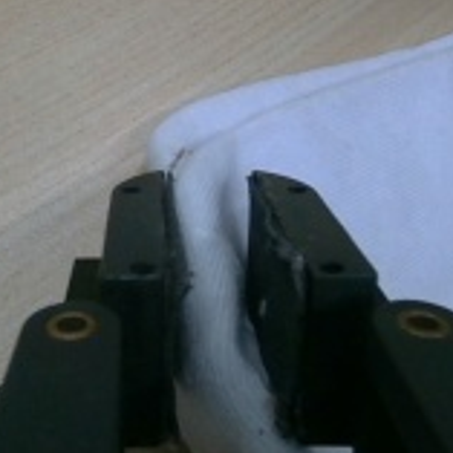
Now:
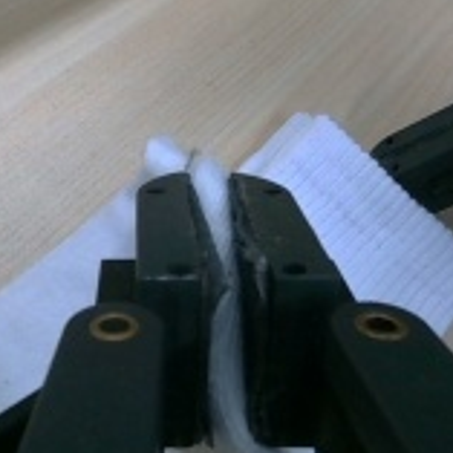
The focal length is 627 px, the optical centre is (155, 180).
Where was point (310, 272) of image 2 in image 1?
on the gripper
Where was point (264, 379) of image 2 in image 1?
on the gripper
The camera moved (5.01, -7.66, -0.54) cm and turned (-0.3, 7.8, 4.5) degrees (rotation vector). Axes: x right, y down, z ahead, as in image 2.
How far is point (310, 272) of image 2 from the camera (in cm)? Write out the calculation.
Match in image 1: it moves with the camera, so can't triangulate
Depth ≈ 7.8 cm
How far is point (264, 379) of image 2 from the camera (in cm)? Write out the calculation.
Match in image 1: it moves with the camera, so can't triangulate
Depth ≈ 7.9 cm
